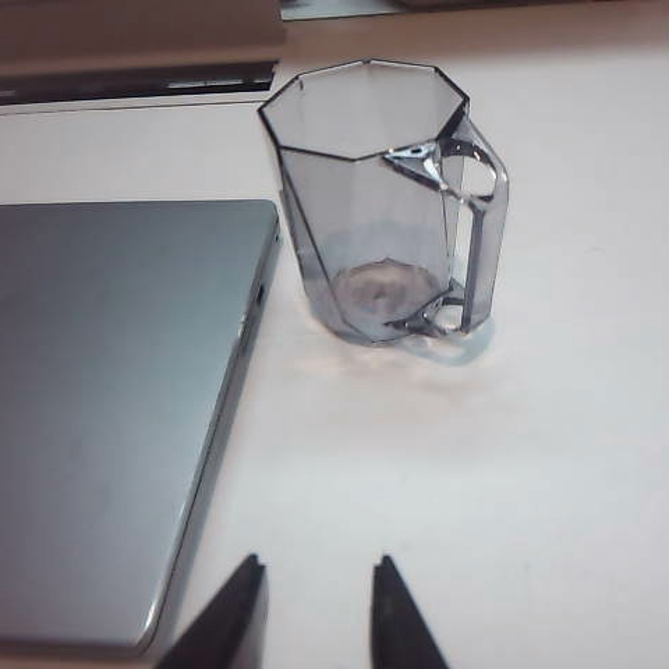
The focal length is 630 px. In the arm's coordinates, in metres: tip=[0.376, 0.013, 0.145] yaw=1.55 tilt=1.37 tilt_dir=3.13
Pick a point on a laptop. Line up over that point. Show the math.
Laptop: at (66, 390)
Spot straight below the gripper: below the image
Gap right in the image ≈ -0.129 m
Gap up in the image ≈ 0.127 m
Image right, in the arm's axes = (cos(yaw), sin(yaw)) = (cos(1.55), sin(1.55)) = (0.021, 1.000)
Image up, in the arm's axes = (-sin(yaw), cos(yaw)) = (-1.000, 0.021)
Move = gap right × image right + gap up × image up = -0.129 × (0.021, 1.000) + 0.127 × (-1.000, 0.021) = (-0.130, -0.126) m
Target = tip + move = (0.376, 0.013) + (-0.130, -0.126) = (0.246, -0.113) m
Length of the move = √((-0.130)² + (-0.126)²) = 0.181 m
Lined up before moving (within 0.02 m)? 0.181 ≥ 0.02, so no
